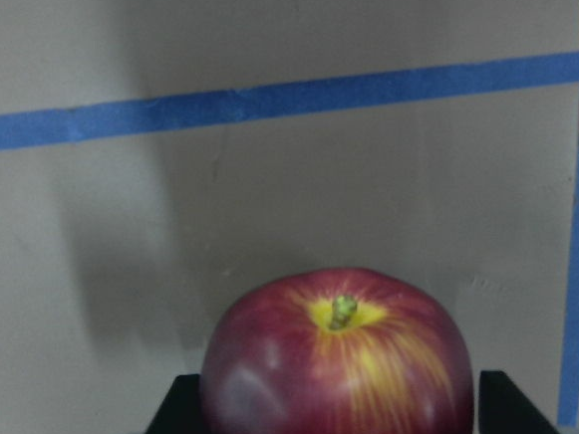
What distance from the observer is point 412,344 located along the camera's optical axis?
0.434ft

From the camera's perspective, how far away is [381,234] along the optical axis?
0.163 meters

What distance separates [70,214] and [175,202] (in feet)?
0.105

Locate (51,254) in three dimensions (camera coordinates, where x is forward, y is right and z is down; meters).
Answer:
(0.147, -0.075, 0.012)

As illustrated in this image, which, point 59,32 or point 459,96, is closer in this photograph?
point 59,32

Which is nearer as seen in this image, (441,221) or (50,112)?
(50,112)

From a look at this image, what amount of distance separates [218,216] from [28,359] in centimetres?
7.9

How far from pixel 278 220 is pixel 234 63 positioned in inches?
2.04

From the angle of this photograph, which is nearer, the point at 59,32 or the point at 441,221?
the point at 59,32

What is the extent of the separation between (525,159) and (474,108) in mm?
28

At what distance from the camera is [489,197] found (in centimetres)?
16.5

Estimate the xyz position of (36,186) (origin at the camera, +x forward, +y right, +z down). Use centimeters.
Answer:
(14.1, -7.6, -0.9)

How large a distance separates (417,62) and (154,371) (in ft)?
0.451

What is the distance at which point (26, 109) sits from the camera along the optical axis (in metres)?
0.134

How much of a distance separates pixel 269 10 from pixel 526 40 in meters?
0.086

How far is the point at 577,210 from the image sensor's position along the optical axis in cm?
17.2

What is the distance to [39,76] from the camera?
0.132 metres

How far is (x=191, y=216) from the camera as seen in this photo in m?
0.151

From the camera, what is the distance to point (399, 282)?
6.04 inches

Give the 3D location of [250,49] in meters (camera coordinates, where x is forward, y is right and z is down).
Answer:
(0.139, -0.012, -0.050)

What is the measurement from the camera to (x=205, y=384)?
137mm
